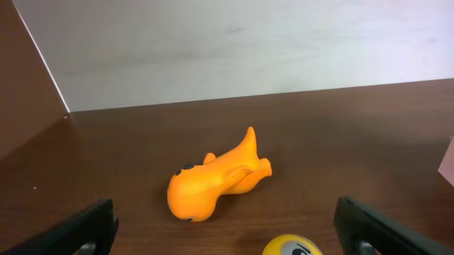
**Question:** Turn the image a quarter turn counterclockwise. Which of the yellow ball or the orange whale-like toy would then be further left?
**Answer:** the orange whale-like toy

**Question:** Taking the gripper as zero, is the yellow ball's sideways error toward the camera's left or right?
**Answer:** right

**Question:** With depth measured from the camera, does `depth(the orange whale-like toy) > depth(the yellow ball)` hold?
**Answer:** yes

